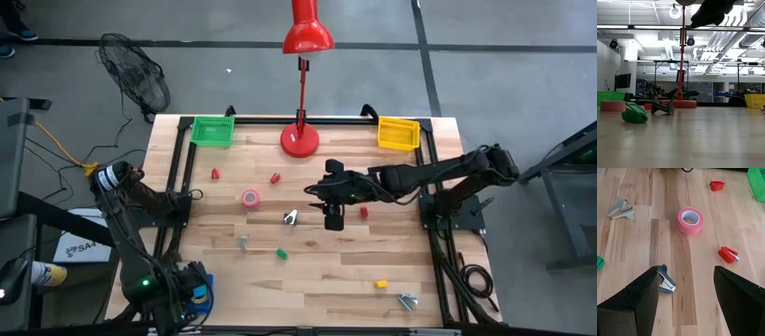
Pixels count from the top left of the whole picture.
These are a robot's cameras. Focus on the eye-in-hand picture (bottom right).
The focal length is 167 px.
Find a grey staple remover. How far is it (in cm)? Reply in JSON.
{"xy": [666, 282], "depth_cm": 30.5}
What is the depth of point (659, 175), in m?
0.482
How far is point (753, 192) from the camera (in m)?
0.499
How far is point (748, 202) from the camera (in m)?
0.477
